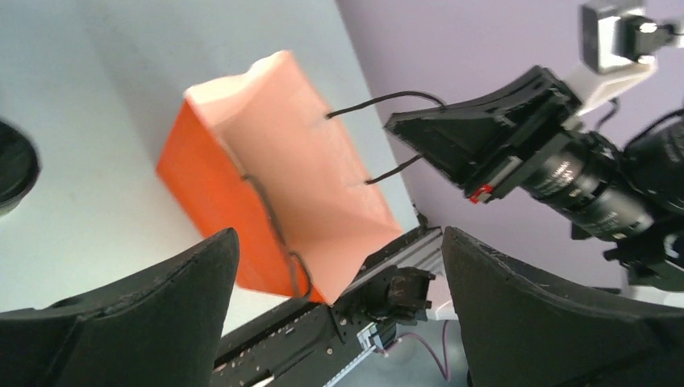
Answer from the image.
Q: Does the orange paper bag near 252,128 stretch wider than 15 inches?
A: nope
Q: How far would I have to move to get from the lid near 20,168 to the orange paper bag near 252,128 in a straight line? Use a full sentence.
A: Measured point to point, the lid near 20,168 and the orange paper bag near 252,128 are 8.0 inches apart.
